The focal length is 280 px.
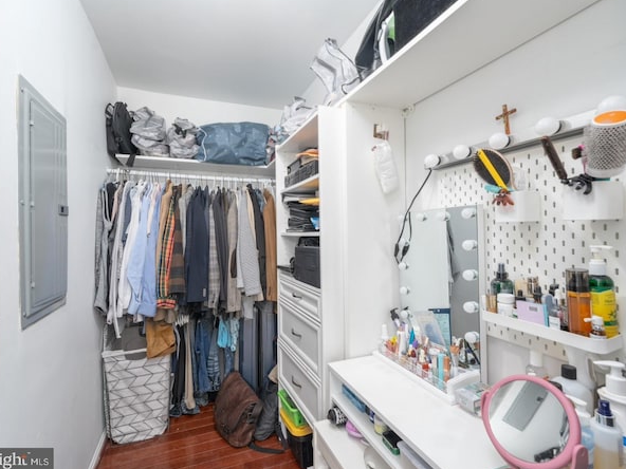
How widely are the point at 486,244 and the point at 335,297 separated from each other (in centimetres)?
62

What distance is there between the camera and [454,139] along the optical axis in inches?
43.0

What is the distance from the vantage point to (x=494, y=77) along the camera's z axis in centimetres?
93

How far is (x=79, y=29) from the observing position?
145cm

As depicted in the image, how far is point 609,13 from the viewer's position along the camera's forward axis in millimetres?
661

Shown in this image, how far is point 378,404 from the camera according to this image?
2.93 feet

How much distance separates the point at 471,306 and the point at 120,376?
6.96 feet

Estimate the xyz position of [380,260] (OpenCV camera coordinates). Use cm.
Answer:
(30, 12, 128)

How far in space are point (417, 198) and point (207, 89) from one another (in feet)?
6.44

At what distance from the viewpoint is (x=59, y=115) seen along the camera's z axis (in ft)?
3.88

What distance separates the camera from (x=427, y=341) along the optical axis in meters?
1.10

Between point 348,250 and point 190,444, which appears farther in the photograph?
point 190,444

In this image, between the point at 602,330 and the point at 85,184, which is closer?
the point at 602,330

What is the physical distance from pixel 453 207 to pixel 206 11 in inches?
62.3

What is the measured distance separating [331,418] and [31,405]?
1.04 meters

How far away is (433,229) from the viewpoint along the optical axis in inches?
44.9

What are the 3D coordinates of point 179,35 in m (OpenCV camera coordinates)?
(-0.79, -1.18, 1.68)

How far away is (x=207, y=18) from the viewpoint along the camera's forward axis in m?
1.54

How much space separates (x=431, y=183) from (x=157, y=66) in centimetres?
202

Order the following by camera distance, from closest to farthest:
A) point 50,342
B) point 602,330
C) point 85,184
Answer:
point 602,330 < point 50,342 < point 85,184

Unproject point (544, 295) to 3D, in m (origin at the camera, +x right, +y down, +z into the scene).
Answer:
(0.62, 0.16, 0.76)

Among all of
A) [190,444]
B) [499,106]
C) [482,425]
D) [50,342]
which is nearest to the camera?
[482,425]

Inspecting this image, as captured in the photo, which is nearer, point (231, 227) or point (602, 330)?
point (602, 330)
